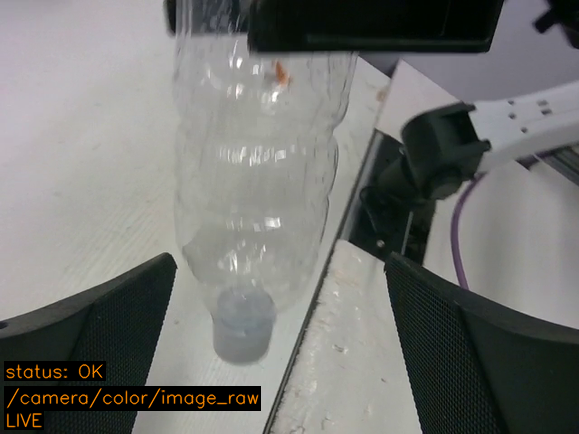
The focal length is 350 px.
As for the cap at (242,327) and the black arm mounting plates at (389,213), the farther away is the black arm mounting plates.
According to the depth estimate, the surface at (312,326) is 36.9cm from the camera.
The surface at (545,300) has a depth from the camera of 54.1cm.
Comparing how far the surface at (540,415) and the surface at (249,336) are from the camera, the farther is the surface at (249,336).
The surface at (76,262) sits 30.4cm from the camera.
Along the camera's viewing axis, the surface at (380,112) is 55.4cm out.
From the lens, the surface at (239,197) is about 38.6cm away.
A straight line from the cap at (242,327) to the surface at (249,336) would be 1.1cm long.
